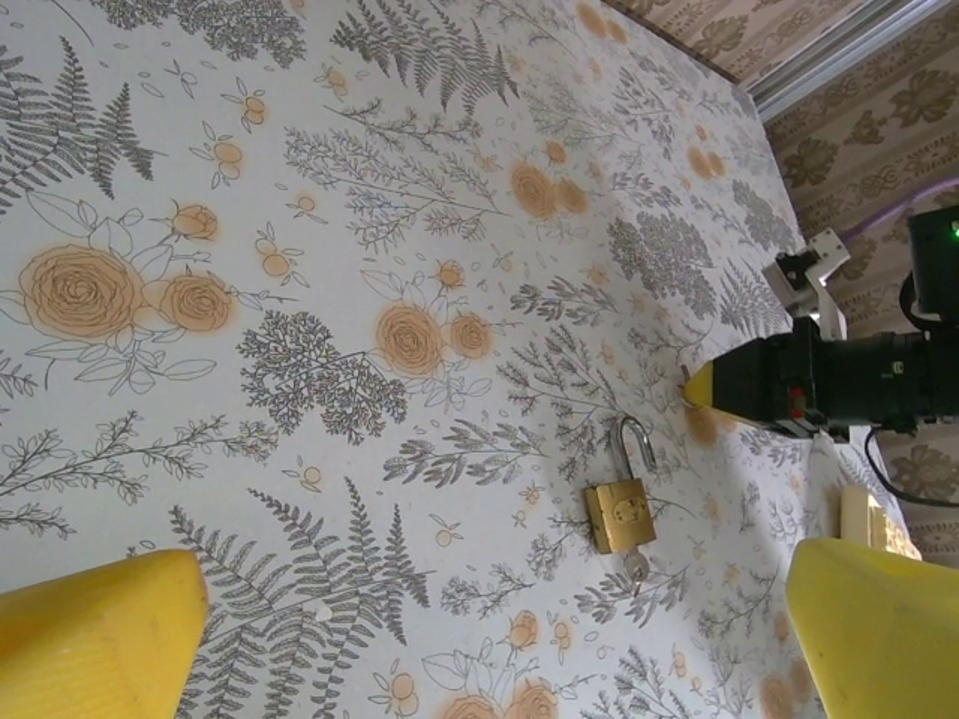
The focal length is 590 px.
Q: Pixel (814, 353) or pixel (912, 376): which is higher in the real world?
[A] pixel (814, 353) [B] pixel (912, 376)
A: B
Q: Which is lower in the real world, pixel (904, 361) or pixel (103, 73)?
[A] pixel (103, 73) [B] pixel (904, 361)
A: A
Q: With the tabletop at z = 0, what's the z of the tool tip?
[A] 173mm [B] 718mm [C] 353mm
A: A
